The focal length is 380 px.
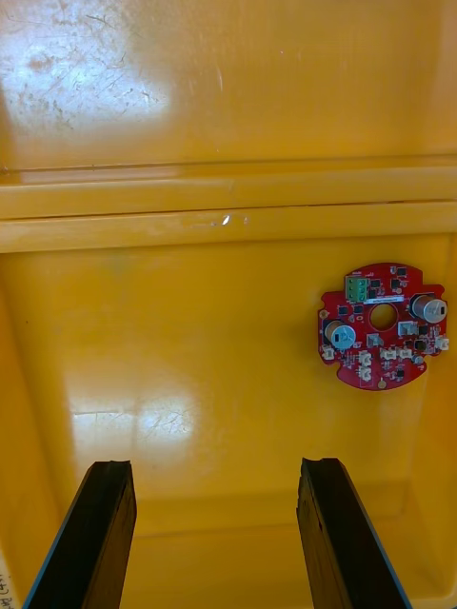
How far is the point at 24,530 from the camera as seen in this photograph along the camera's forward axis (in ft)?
0.882

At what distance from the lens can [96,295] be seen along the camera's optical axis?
0.249 m

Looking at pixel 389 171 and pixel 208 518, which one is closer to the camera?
pixel 389 171

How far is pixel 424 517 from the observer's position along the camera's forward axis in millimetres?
306

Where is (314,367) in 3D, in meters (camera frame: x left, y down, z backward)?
(-0.070, 0.054, -0.277)

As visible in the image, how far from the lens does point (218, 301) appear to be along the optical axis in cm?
25.5

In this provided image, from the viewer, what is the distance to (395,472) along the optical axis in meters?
0.318

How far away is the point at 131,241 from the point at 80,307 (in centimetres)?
9.7

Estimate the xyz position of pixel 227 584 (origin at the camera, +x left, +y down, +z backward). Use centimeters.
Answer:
(-0.6, 23.5, -30.0)

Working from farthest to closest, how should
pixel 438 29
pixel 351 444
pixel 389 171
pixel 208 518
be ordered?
pixel 208 518, pixel 351 444, pixel 438 29, pixel 389 171

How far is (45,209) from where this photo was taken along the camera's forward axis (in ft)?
0.563

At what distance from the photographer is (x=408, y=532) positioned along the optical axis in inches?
12.52

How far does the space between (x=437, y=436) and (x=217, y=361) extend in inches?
6.99

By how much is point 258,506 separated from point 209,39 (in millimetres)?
348

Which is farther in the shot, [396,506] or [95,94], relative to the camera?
[396,506]

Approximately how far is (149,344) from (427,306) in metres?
0.189

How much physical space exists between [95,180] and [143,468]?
230 mm

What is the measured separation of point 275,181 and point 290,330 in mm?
125

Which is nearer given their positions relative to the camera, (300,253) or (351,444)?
(300,253)

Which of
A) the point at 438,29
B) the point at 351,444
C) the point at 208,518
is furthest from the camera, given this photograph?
the point at 208,518

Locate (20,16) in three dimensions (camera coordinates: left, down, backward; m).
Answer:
(0.105, -0.148, -0.196)

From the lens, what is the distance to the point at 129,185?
6.63 inches

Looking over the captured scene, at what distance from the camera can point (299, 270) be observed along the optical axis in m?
0.250
